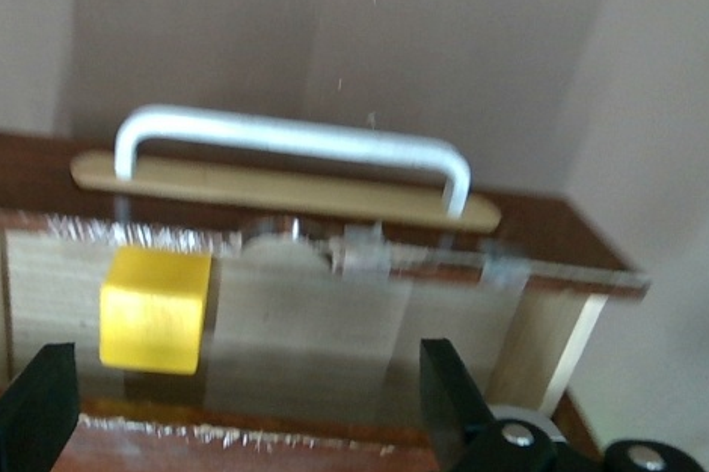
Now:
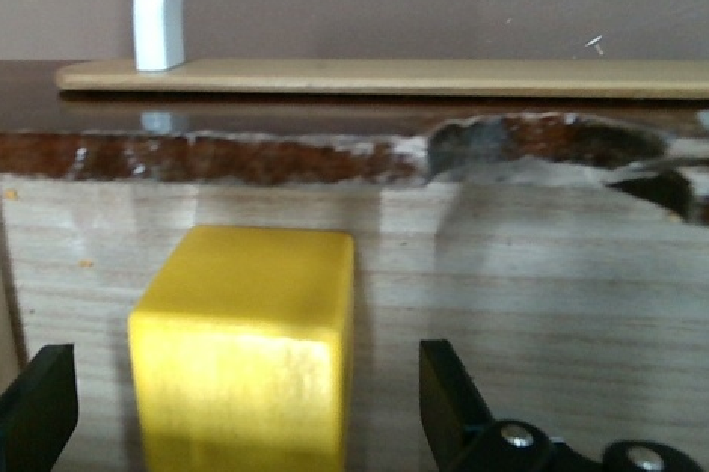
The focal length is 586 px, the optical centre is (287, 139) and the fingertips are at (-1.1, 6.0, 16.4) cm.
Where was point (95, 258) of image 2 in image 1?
[63, 248]
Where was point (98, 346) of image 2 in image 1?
[60, 293]
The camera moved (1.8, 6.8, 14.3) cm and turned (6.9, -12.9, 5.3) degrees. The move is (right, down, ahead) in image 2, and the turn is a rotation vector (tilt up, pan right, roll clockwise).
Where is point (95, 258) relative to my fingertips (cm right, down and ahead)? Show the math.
Same point in image 1: (63, 248)
Lens distortion: small
With the camera's turn undone = (63, 248) rotated by (-6.9, 12.9, -5.3) degrees = (214, 329)
Disparity in x = 214 − 95 = 119 px
Pixels from centre = 214 − 287 = -73 px
Depth = (focal length × move right − pixels from centre × move ahead) ÷ disparity = (586 × 1.8 − (-73) × 14.3) ÷ 119 = (1054.8 − (-1043.9)) ÷ 119 = 2098.7 ÷ 119 = 17.6 cm
Right of the camera = (x − centre x) × depth ÷ focal length = (95 − 287) × 17.6 ÷ 586 = -5.8 cm
Down from the camera = (y − centre y) × depth ÷ focal length = (258 − 139) × 17.6 ÷ 586 = 3.6 cm
From the fingertips = (right, down, depth) − fingertips = (-5.8, 3.6, 17.6) − (-1.1, 6.0, 16.4) = (-4.7, -2.4, 1.2) cm
Would the fingertips close on that exact spot? no
